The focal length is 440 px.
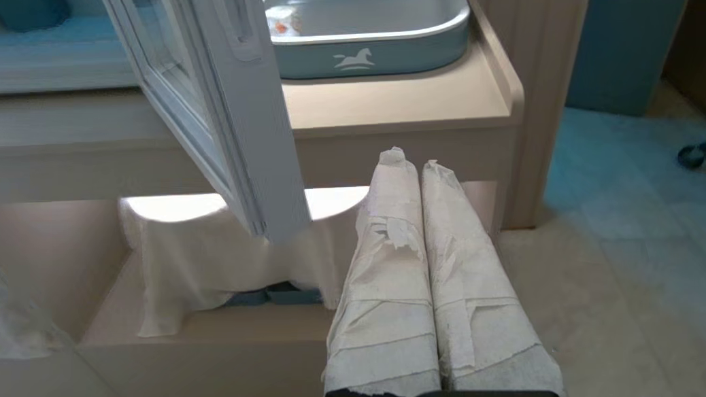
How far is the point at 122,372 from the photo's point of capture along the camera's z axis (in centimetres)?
99.4

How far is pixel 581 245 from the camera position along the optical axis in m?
1.46

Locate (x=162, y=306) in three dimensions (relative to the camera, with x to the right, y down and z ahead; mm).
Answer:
(-385, 222, 923)

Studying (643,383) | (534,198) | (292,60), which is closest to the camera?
(292,60)

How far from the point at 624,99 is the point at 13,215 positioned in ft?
7.37

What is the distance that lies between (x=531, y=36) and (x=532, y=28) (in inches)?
0.87

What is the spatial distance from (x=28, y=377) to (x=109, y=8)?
0.89 m

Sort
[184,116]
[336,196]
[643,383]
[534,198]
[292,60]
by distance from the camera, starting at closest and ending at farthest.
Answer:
[184,116] < [292,60] < [336,196] < [643,383] < [534,198]

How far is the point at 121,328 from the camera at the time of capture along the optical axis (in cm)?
95.7

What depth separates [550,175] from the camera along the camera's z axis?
1.69 meters

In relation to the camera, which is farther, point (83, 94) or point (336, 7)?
point (336, 7)

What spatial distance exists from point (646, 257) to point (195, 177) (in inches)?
56.54

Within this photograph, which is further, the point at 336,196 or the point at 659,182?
the point at 659,182

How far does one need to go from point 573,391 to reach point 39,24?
139.9cm

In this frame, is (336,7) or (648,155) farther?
(648,155)

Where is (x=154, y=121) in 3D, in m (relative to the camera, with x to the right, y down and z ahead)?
(-0.255, -0.099, 0.593)

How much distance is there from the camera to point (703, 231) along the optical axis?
56.85 inches

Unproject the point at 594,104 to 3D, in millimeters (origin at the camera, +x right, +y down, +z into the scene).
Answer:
(1153, -449, 2056)

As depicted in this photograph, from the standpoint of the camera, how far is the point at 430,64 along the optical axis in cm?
62.3

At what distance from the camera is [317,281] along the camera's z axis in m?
0.86

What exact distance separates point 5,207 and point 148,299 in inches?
11.44

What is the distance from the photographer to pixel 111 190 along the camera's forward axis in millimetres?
629

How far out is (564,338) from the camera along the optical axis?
1.24m
